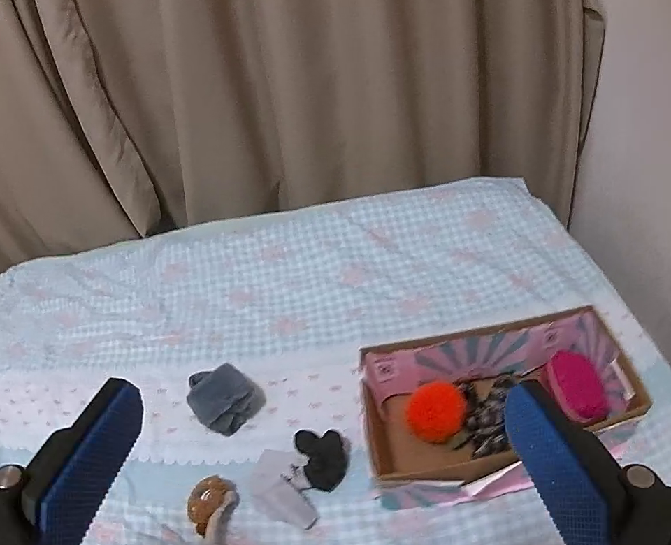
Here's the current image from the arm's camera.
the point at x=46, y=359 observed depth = 667 mm
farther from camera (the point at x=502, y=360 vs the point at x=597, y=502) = the point at x=502, y=360
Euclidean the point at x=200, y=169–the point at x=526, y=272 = 685 mm
